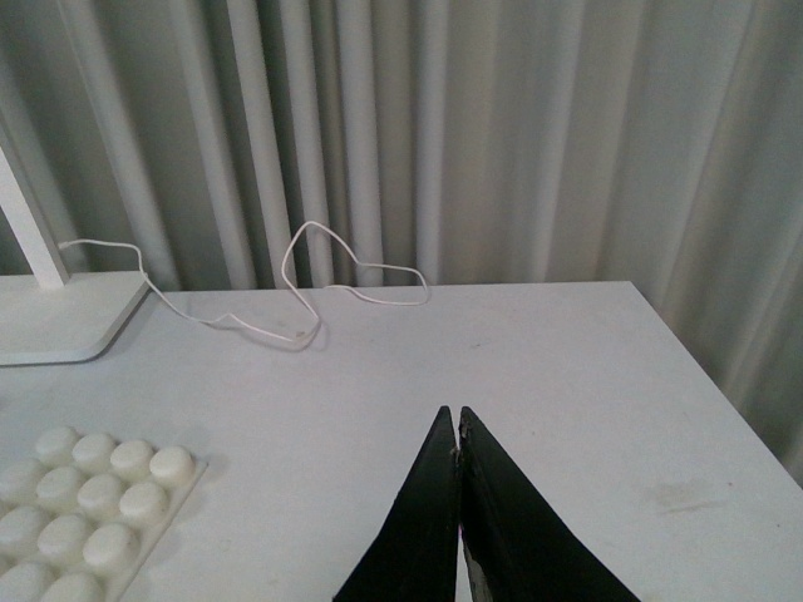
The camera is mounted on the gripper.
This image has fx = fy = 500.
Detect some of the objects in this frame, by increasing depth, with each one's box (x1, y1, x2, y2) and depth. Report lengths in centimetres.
white bumpy tray: [0, 426, 206, 602]; 31.3 cm
white stand: [0, 152, 147, 365]; 52.6 cm

